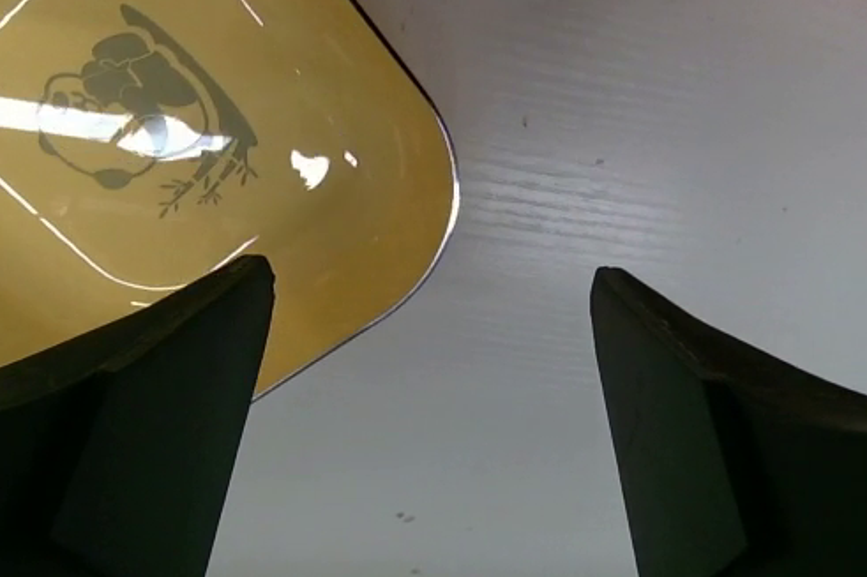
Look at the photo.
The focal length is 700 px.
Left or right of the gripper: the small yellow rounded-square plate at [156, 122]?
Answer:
Left, no doubt.
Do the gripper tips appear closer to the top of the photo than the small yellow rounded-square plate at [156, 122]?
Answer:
No.
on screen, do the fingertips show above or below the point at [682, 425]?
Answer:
The fingertips appear above the point at [682, 425] in the image.
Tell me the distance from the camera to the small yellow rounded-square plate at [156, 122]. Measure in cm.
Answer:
The camera is 18.9 cm from the small yellow rounded-square plate at [156, 122].
